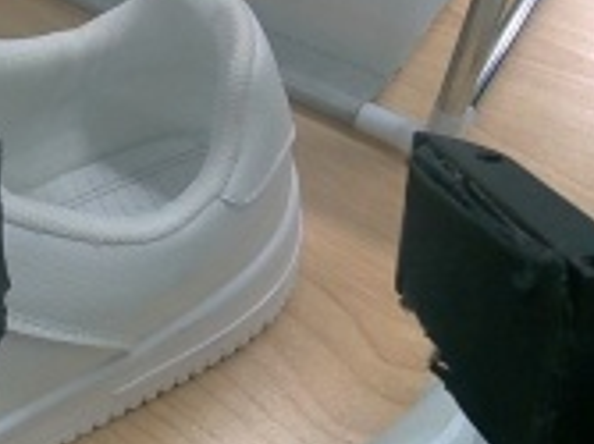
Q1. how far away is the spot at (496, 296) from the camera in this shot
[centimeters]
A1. 8.5

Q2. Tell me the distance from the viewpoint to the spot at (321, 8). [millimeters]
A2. 336

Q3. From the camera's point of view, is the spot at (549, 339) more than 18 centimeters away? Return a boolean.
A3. False

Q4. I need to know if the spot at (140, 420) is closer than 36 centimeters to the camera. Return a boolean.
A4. True

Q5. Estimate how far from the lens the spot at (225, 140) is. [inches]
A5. 7.2

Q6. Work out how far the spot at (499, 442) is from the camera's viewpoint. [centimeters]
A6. 8.8

